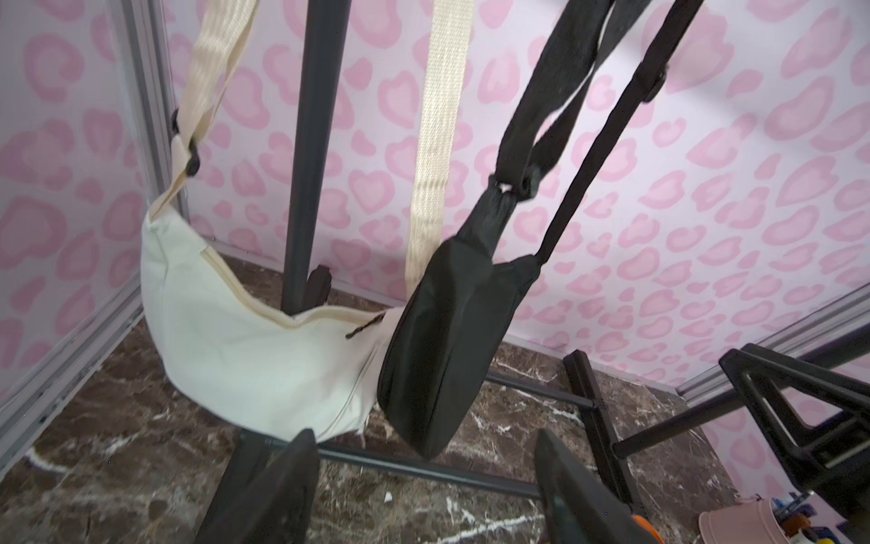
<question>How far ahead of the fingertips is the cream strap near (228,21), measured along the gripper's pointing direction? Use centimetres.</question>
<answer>12.1 cm</answer>
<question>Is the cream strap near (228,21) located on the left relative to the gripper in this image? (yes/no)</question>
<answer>yes</answer>
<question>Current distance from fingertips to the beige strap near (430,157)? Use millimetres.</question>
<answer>140 mm</answer>
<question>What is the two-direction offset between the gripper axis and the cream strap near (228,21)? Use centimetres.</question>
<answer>left: 9.6 cm / up: 12.3 cm</answer>
